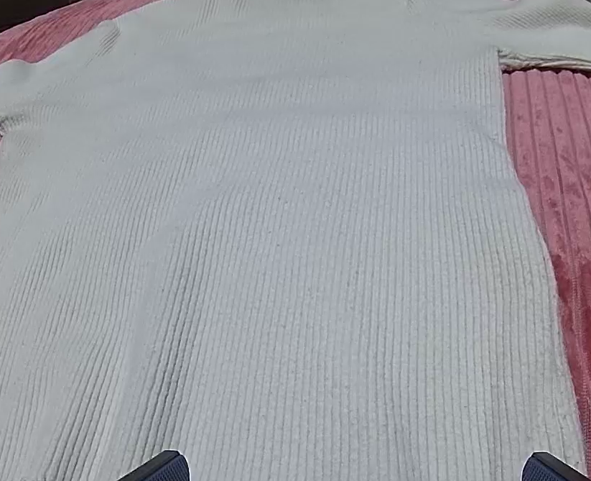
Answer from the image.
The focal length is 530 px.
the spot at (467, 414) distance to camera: 0.177 m
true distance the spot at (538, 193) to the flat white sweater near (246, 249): 0.151 m
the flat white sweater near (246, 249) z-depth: 0.258 m
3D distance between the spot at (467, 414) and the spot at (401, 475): 0.033 m
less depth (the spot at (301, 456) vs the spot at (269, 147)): the spot at (301, 456)
